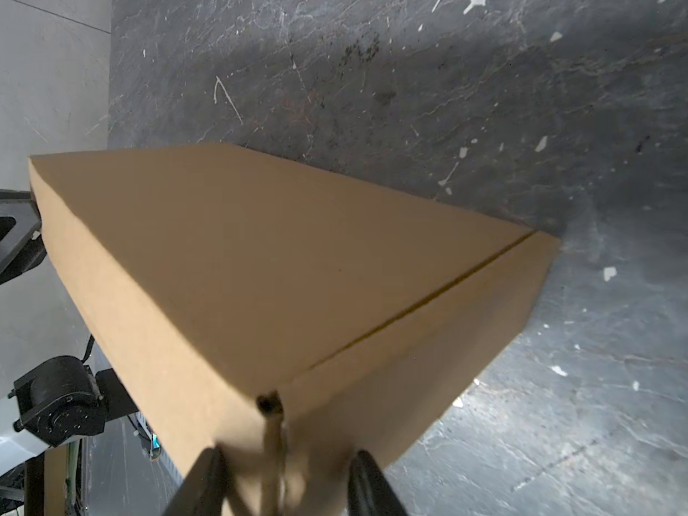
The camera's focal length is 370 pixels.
How far from the camera would you say the surface at (279, 397) is, in m?

0.074m

How far from the camera would you say the box at (239, 266) is, in m?

0.119m

How far from the camera would you say the surface at (11, 324) is, in m?

0.602m

How far from the camera would you say the surface at (489, 321) is, in m?

0.150m

How far from the camera would you say the surface at (326, 44) is, in m?

0.271m

